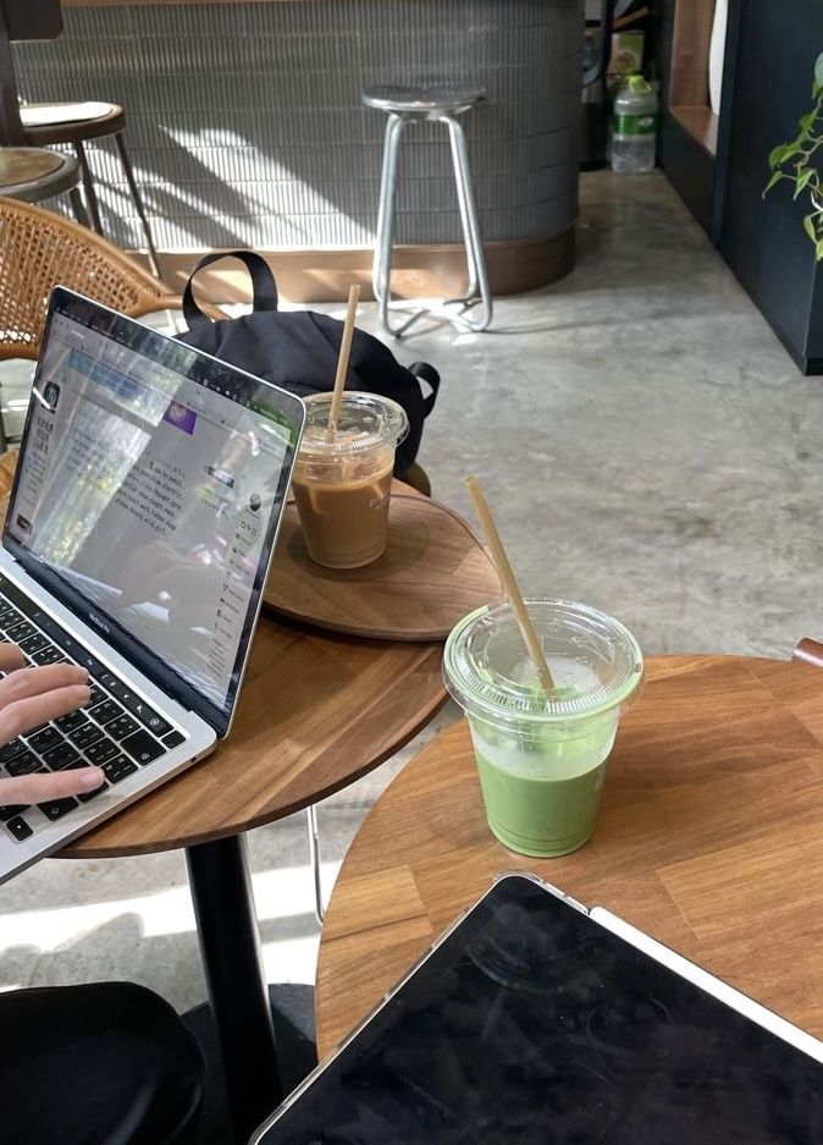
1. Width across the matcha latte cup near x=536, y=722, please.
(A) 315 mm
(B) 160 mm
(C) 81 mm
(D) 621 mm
C
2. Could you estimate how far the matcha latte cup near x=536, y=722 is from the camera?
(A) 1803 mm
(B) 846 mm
B
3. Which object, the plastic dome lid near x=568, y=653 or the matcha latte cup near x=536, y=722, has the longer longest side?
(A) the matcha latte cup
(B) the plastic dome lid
A
